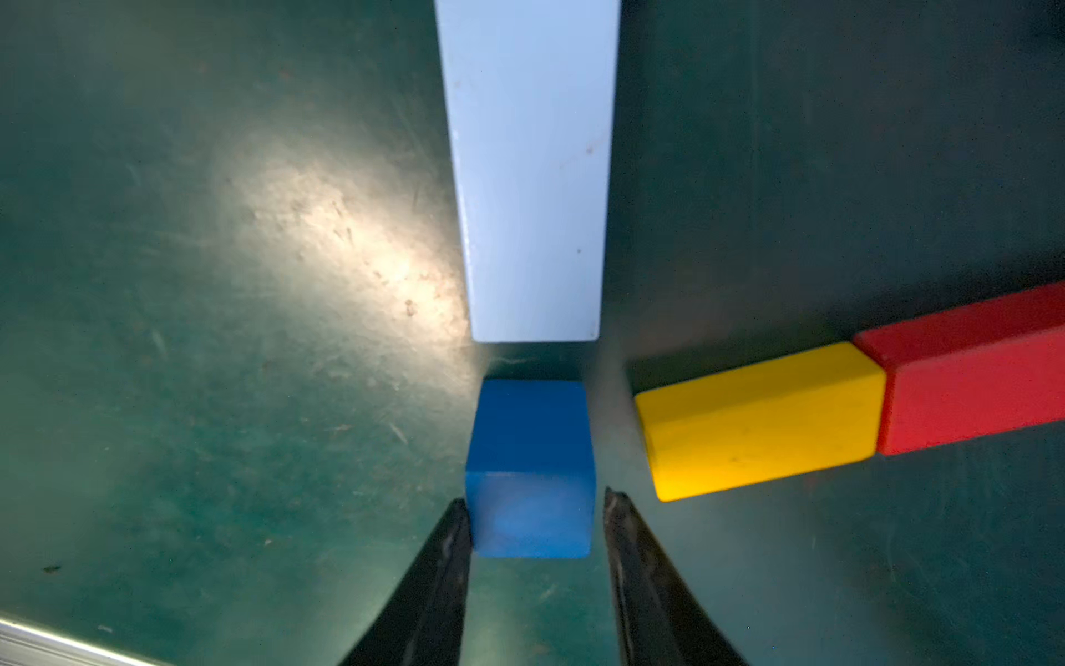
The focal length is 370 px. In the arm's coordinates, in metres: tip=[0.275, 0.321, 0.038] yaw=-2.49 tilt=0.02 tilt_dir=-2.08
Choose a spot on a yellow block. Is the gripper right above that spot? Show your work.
Yellow block: pixel (761, 414)
Where the gripper would land: (548, 541)
Gap right in the image ≈ 0.053 m
Gap up in the image ≈ 0.027 m
Image right, in the arm's axes = (cos(yaw), sin(yaw)) = (cos(-2.49), sin(-2.49)) = (-0.795, -0.606)
Image up, in the arm's axes = (-sin(yaw), cos(yaw)) = (0.606, -0.795)
Move = gap right × image right + gap up × image up = 0.053 × (-0.795, -0.606) + 0.027 × (0.606, -0.795) = (-0.026, -0.054) m
Goal = tip + move = (0.275, 0.321) + (-0.026, -0.054) = (0.249, 0.267) m
Length of the move = √((-0.026)² + (-0.054)²) = 0.060 m
Lined up (within 0.02 m)? 0.060 ≥ 0.02, so no
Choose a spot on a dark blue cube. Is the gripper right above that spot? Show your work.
Dark blue cube: pixel (531, 439)
Where the gripper would land: (548, 541)
Gap right in the image ≈ -0.005 m
Gap up in the image ≈ 0.026 m
Image right, in the arm's axes = (cos(yaw), sin(yaw)) = (cos(-2.49), sin(-2.49)) = (-0.795, -0.606)
Image up, in the arm's axes = (-sin(yaw), cos(yaw)) = (0.606, -0.795)
Move = gap right × image right + gap up × image up = -0.005 × (-0.795, -0.606) + 0.026 × (0.606, -0.795) = (0.020, -0.018) m
Goal = tip + move = (0.275, 0.321) + (0.020, -0.018) = (0.295, 0.303) m
Length of the move = √(0.020² + (-0.018)²) = 0.027 m
Lined up (within 0.02 m)? 0.027 ≥ 0.02, so no
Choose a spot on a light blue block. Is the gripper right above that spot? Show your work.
Light blue block: pixel (531, 173)
Where the gripper would land: (548, 541)
Gap right in the image ≈ -0.006 m
Gap up in the image ≈ 0.080 m
Image right, in the arm's axes = (cos(yaw), sin(yaw)) = (cos(-2.49), sin(-2.49)) = (-0.795, -0.606)
Image up, in the arm's axes = (-sin(yaw), cos(yaw)) = (0.606, -0.795)
Move = gap right × image right + gap up × image up = -0.006 × (-0.795, -0.606) + 0.080 × (0.606, -0.795) = (0.053, -0.060) m
Goal = tip + move = (0.275, 0.321) + (0.053, -0.060) = (0.328, 0.261) m
Length of the move = √(0.053² + (-0.060)²) = 0.080 m
Lined up (within 0.02 m)? 0.080 ≥ 0.02, so no
